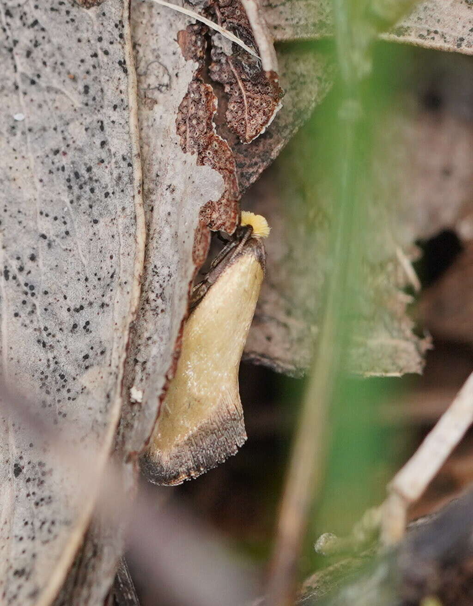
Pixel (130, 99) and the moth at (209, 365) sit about 0.4 inches from each other.
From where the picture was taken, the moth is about 1.2 inches away.
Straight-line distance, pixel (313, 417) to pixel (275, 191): 0.5 inches.
